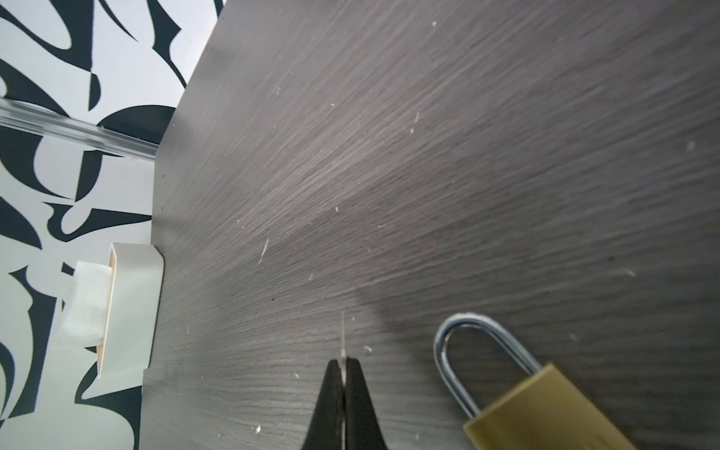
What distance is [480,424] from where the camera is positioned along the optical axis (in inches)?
3.17

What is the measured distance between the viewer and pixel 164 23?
372 millimetres

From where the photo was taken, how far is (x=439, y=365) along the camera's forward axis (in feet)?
0.33

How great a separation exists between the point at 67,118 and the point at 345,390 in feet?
2.46

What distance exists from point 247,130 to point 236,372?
20.3 centimetres

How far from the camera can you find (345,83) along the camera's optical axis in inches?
6.06

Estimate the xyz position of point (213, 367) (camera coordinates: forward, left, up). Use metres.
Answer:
(0.231, 0.140, -0.127)

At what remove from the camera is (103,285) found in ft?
1.25

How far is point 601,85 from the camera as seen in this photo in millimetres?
80

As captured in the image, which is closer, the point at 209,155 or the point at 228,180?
the point at 228,180

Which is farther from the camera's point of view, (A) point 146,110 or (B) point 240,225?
(A) point 146,110

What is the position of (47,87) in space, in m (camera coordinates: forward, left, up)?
(0.414, 0.554, 0.230)

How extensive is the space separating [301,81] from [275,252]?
0.12 meters

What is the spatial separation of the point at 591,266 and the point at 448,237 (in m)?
0.04

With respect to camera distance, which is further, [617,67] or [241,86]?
[241,86]

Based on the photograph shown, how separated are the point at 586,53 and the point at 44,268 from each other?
721 mm

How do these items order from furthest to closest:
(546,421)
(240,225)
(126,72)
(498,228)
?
(126,72) > (240,225) > (498,228) > (546,421)

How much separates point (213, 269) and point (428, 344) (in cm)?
23.8

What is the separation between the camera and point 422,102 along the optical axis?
11.8cm

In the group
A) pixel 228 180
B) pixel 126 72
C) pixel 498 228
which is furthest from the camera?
pixel 126 72

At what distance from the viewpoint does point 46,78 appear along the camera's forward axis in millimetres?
401

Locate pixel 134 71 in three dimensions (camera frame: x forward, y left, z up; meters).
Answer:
(0.424, 0.399, 0.254)

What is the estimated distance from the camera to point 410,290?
111 mm
